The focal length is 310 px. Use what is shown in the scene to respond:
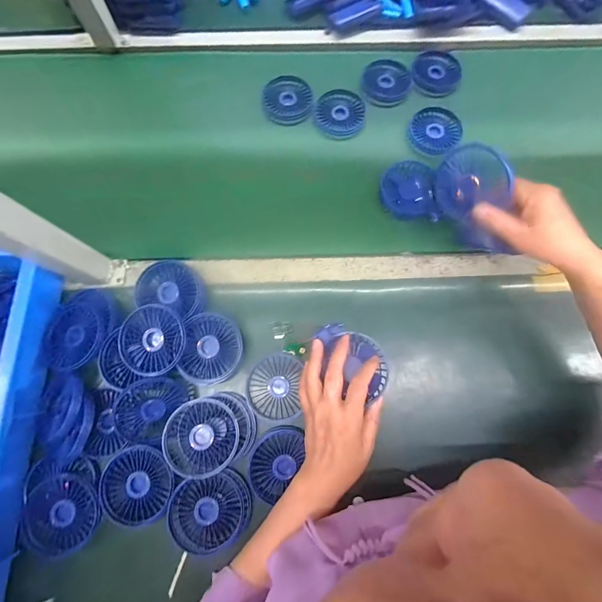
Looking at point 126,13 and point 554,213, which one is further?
point 126,13

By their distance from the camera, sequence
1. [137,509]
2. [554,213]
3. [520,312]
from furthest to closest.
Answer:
[520,312]
[137,509]
[554,213]

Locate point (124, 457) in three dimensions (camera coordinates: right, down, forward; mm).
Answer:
(-222, 197, 393)

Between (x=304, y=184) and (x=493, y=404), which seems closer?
(x=493, y=404)

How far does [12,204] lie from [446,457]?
564 millimetres

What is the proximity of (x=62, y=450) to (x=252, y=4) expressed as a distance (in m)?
0.79

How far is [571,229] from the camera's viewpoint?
326 mm

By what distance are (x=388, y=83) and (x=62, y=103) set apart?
1.721ft

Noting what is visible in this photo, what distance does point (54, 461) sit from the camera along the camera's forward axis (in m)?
0.41

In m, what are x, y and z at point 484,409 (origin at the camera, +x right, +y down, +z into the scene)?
(0.246, 0.145, 0.419)

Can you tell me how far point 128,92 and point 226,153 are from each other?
7.52 inches

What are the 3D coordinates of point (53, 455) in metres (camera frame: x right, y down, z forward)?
(-0.323, 0.201, 0.407)

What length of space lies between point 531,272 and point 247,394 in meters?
0.43

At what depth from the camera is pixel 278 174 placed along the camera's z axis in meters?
0.71

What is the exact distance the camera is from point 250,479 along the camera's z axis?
0.39 m

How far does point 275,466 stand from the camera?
386 millimetres

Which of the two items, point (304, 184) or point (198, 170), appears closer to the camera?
point (198, 170)

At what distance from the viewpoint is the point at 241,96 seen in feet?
2.04

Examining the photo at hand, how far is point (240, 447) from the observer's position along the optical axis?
1.289 feet

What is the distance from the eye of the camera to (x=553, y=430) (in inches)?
15.95

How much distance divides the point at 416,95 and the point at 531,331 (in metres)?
0.43

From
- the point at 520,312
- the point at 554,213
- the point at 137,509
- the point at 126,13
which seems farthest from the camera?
the point at 126,13

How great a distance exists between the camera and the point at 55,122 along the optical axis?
47.2 cm
